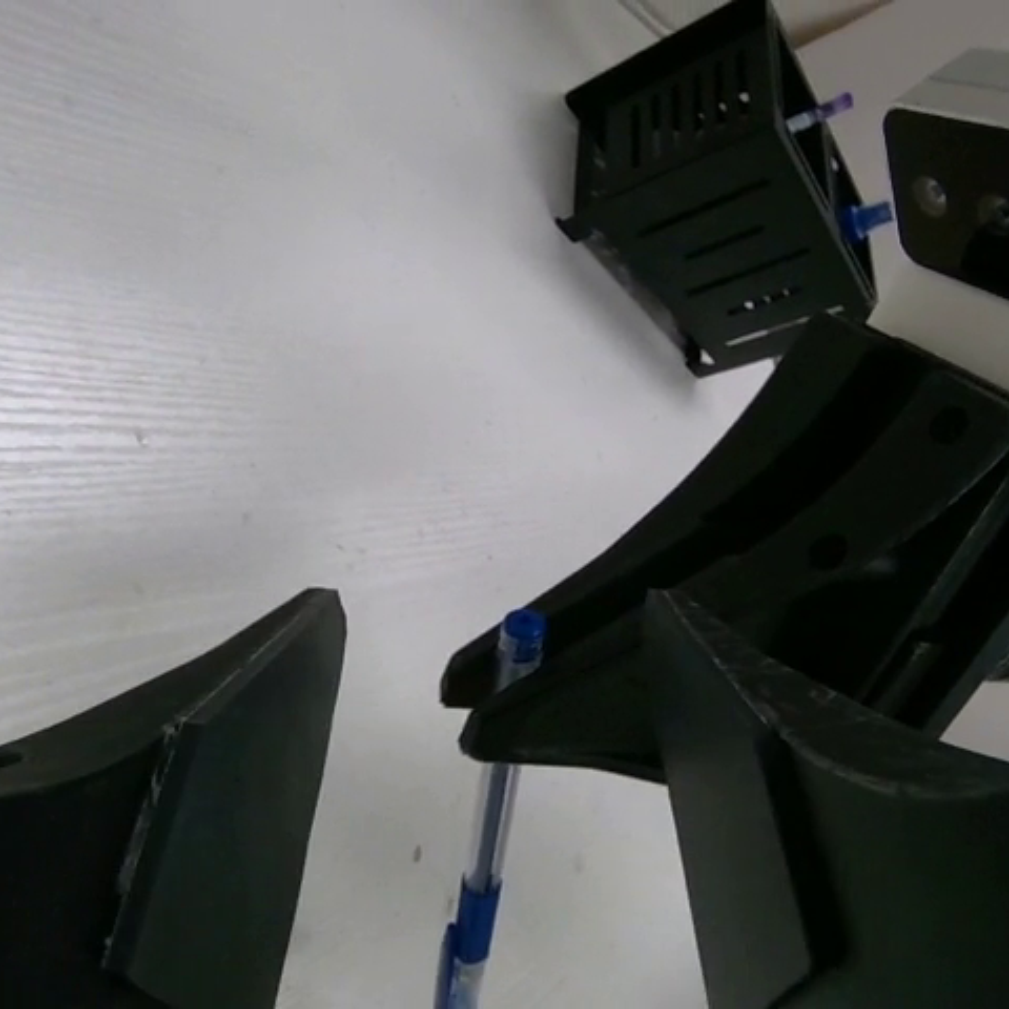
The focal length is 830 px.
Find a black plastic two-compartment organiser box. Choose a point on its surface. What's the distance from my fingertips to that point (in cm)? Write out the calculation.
Where the fingertips would meet: pixel (490, 606), depth ≈ 14.9 cm
Black plastic two-compartment organiser box: pixel (711, 204), depth ≈ 44.8 cm
Ahead = object depth - fingertip depth = 44.8 - 14.9 = 29.9 cm
Right of the fingertips ≈ 10.9 cm
Down from the fingertips ≈ -18.6 cm
Total distance = √(ahead² + right² + down²) = √(29.9² + 10.9² + (-18.6)²) = 36.9 cm
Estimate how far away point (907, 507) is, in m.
0.16
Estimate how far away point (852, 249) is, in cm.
53.0
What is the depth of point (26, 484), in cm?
21.2
